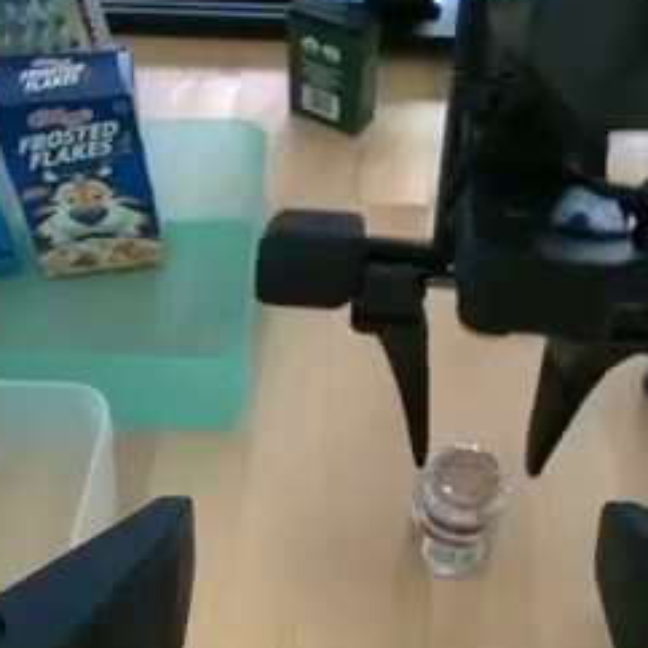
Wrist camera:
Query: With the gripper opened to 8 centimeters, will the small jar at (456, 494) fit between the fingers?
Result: yes
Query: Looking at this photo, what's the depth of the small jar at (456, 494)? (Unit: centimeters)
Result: 36.6
